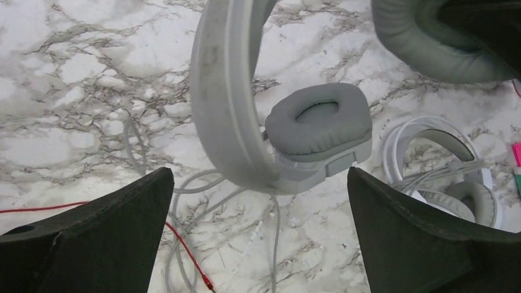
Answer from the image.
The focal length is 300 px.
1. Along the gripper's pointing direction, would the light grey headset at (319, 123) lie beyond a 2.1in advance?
yep
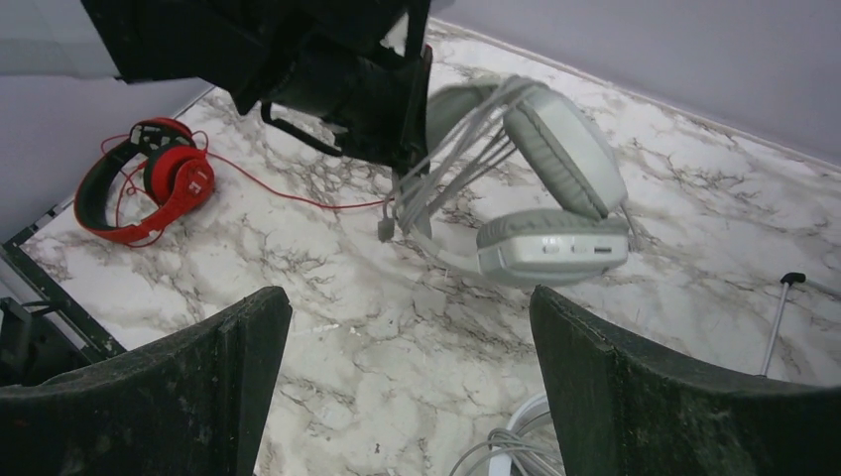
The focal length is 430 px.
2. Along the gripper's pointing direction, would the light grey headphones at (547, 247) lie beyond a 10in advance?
nope
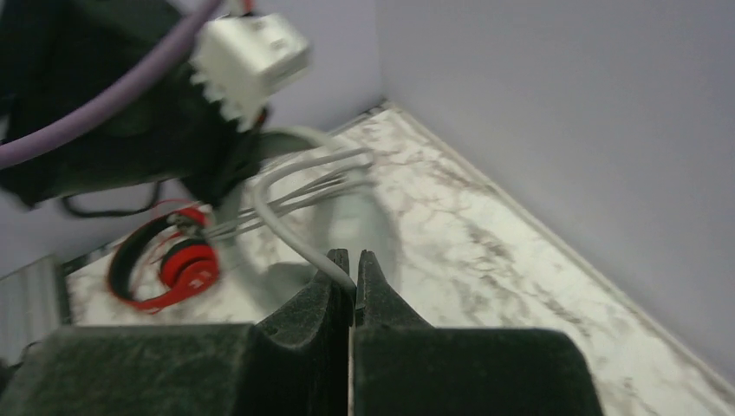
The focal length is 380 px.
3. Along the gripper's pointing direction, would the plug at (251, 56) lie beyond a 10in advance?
nope
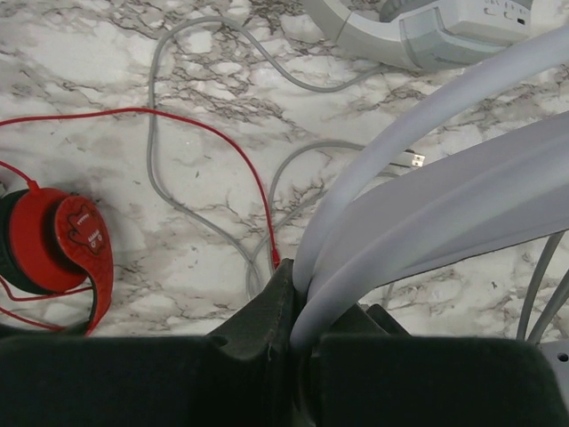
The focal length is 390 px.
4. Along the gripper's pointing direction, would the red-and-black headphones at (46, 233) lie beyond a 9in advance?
nope
